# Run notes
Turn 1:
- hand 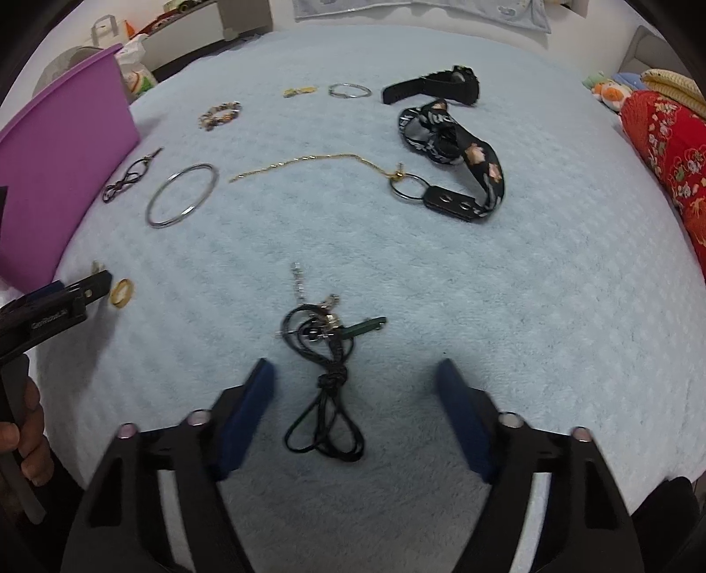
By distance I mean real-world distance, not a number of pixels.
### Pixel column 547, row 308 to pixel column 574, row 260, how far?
0.052 m.

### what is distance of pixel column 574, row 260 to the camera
0.134 m.

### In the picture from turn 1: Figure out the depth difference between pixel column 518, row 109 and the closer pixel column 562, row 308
0.124 m.

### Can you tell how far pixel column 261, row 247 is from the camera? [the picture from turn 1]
0.144 m.

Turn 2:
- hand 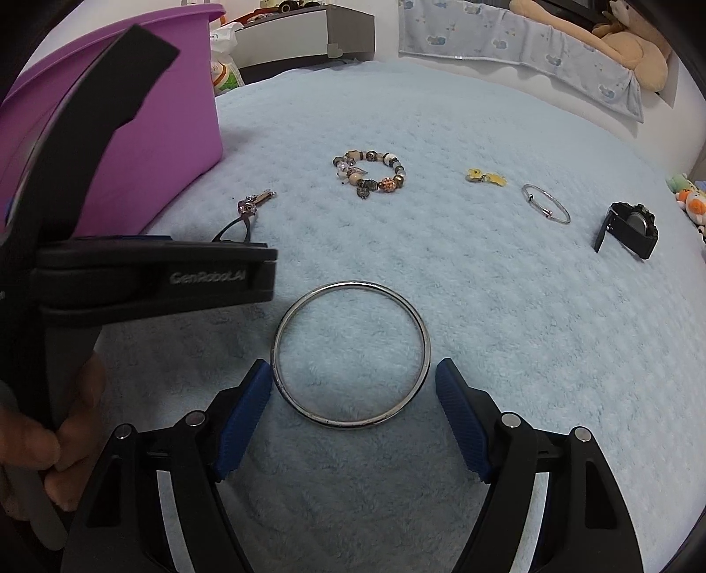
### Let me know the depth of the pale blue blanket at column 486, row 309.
0.127 m.

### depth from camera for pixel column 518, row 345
0.115 m.

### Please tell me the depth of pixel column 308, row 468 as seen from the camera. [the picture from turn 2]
0.088 m.

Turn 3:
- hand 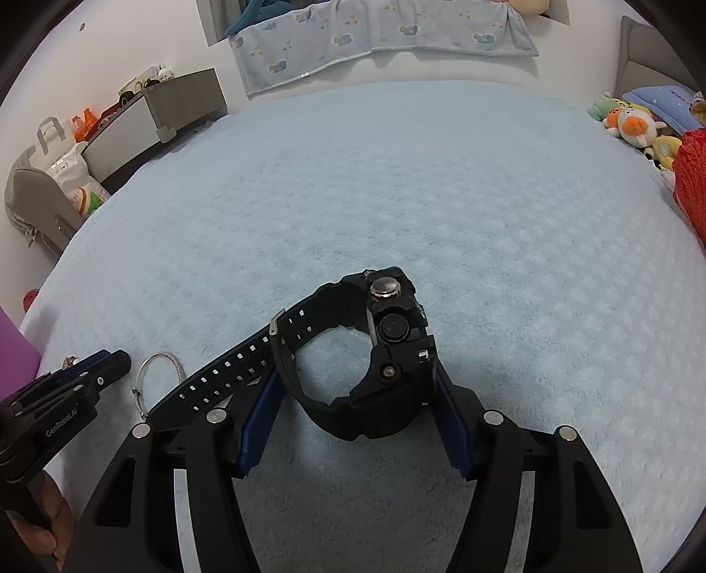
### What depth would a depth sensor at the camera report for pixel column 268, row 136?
0.404 m.

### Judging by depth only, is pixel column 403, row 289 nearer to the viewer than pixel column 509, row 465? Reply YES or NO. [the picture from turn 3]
NO.

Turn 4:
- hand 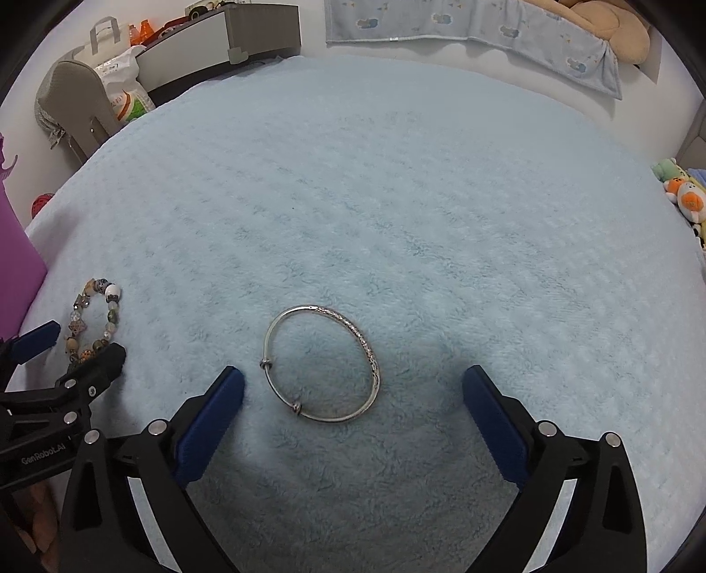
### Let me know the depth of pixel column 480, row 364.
0.104 m.

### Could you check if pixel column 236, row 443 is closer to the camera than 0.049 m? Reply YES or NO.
NO.

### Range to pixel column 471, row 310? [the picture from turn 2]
0.127 m.

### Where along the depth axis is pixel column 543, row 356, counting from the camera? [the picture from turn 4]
0.105 m.

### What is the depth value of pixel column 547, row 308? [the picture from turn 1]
0.121 m.

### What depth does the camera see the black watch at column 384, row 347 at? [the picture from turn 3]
0.082 m.

